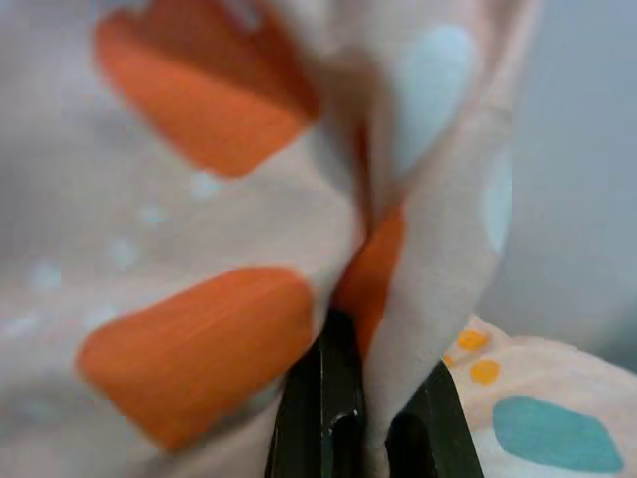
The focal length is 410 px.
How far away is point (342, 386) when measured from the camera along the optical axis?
0.070 meters

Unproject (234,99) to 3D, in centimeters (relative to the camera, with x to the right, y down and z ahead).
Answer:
(-1.3, -2.2, 6.4)

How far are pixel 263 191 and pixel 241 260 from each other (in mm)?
13

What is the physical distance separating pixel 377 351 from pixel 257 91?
0.152ft

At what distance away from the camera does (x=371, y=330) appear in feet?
0.229

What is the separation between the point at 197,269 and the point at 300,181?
0.024 metres

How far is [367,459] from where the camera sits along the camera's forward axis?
64 millimetres

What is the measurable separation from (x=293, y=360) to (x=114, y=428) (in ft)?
0.101

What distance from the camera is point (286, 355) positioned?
73 millimetres

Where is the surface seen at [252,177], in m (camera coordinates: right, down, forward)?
(-0.012, -0.011, 0.072)

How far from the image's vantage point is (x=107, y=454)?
6.8cm

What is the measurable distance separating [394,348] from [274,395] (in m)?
0.025

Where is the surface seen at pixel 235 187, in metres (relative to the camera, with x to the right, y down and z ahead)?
(-0.014, -0.009, 0.072)

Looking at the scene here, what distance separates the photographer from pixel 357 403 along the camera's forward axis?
0.224 ft

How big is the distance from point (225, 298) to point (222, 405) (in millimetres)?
20

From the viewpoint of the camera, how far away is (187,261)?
0.070 meters

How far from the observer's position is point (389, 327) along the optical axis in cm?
6.8

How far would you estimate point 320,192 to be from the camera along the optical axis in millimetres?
75
